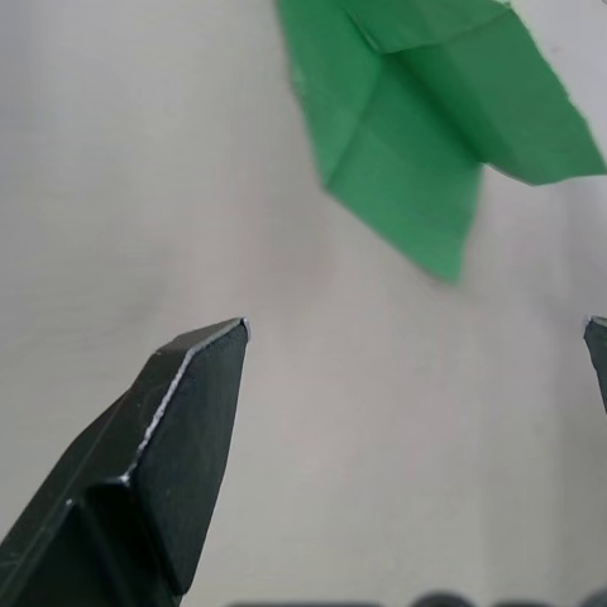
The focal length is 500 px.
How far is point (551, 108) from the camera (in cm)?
18.4
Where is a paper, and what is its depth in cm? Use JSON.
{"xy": [420, 91], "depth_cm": 21.8}
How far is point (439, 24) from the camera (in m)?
0.176
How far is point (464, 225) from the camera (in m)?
0.236
